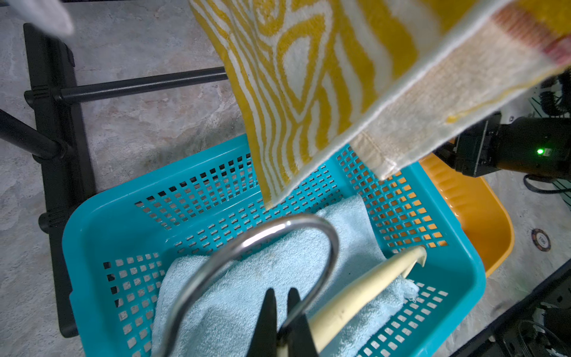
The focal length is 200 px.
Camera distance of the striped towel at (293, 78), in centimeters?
about 11.5 centimeters
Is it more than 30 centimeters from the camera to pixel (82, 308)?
no
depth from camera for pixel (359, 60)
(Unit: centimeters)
about 7.9 centimeters
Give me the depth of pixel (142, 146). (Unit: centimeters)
about 29.3 centimeters
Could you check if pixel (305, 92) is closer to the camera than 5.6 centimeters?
no
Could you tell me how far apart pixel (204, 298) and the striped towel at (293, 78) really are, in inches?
about 9.3 inches
